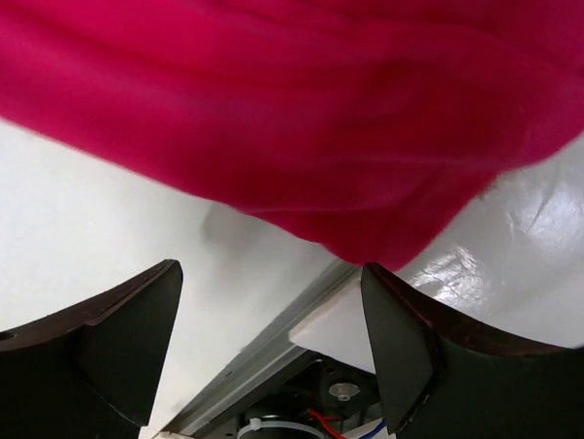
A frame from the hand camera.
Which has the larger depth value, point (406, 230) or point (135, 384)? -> Point (406, 230).
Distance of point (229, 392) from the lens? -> 27.3 cm.
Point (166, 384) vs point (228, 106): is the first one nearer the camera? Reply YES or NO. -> NO.
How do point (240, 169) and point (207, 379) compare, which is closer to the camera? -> Point (240, 169).
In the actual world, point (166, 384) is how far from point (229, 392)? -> 4.6 cm.
